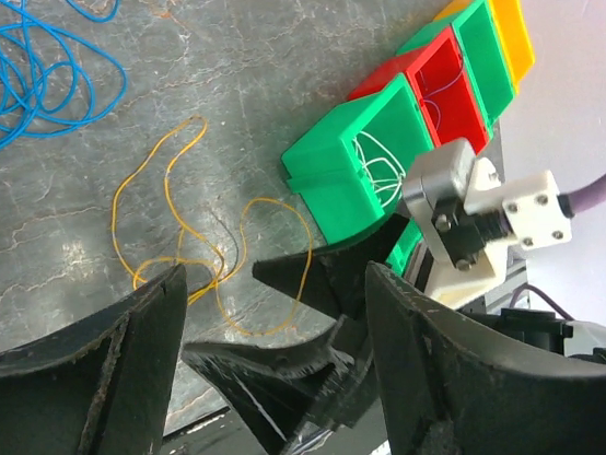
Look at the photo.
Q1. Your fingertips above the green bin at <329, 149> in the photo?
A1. no

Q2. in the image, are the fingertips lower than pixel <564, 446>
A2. no

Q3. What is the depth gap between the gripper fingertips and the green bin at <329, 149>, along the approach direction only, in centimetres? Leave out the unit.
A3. 17.1

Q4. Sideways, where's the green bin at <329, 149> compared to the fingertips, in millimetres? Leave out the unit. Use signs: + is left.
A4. -40

